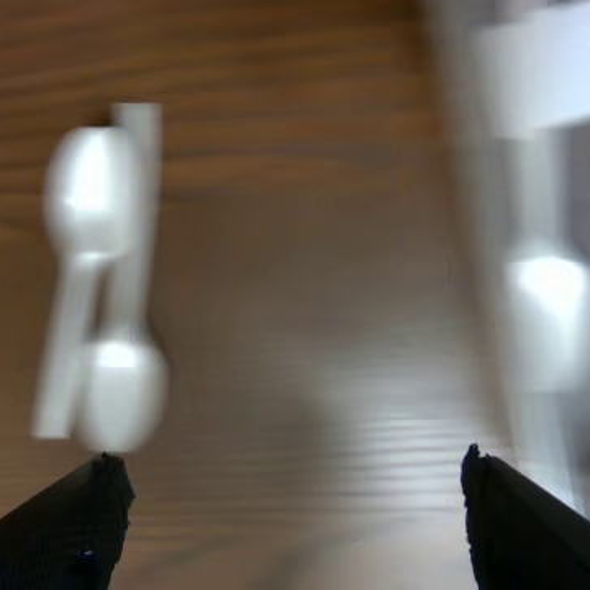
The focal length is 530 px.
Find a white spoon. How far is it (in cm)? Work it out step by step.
Pixel: (123, 402)
Endpoints: (116, 451), (158, 111)
Span in the image = √((158 − 116)² + (451 − 111)²) = 343 px
Actual span ≈ 17.2 cm
Distance = focal length × actual span / span in the image = 530 × 17.2 / 343 = 26.6 cm
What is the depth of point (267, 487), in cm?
28.2
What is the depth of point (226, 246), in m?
0.249
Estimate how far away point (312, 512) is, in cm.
28.3
